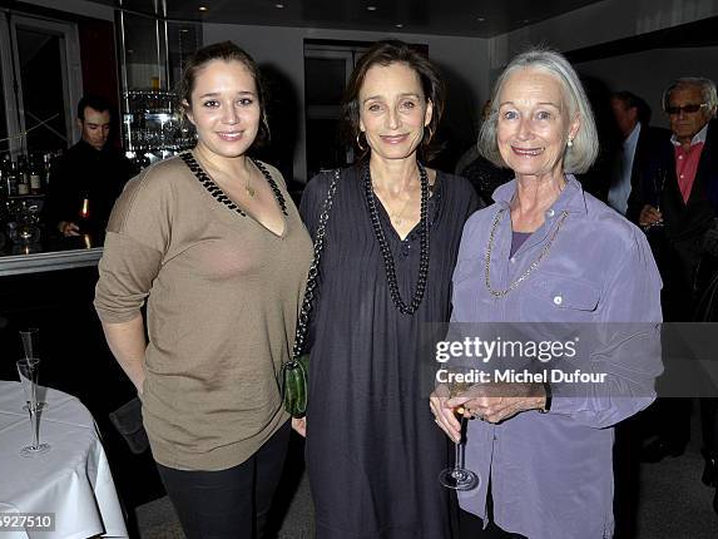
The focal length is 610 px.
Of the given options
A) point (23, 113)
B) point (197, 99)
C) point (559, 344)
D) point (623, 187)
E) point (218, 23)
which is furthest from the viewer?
point (218, 23)

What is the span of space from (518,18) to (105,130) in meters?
6.56

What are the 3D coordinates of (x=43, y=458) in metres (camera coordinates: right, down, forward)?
(-0.76, 0.45, 1.46)

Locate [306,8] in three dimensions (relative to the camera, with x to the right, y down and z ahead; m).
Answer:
(-0.67, -3.33, 7.78)

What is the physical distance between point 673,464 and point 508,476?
7.76ft

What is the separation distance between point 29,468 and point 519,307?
3.88ft

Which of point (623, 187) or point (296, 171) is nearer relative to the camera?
point (623, 187)

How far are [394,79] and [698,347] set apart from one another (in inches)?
102

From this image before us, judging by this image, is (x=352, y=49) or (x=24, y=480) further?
(x=352, y=49)

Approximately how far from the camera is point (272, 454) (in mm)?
1723

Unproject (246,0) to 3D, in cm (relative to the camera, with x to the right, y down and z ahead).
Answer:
(-135, -321, 727)

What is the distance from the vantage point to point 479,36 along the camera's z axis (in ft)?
33.6

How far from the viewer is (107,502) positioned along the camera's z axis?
62.2 inches

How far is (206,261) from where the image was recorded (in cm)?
148

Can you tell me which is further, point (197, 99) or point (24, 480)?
point (197, 99)

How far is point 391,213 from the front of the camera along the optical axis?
171cm

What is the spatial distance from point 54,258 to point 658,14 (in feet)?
22.6

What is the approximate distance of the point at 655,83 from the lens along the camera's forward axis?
30.5 ft

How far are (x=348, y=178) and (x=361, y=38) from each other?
8.51 metres

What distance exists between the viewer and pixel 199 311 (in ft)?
4.88

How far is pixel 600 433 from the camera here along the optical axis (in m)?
1.34

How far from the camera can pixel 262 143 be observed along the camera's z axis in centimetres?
190

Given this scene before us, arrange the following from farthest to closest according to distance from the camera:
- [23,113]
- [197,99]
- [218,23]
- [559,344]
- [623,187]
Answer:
[218,23]
[23,113]
[623,187]
[197,99]
[559,344]
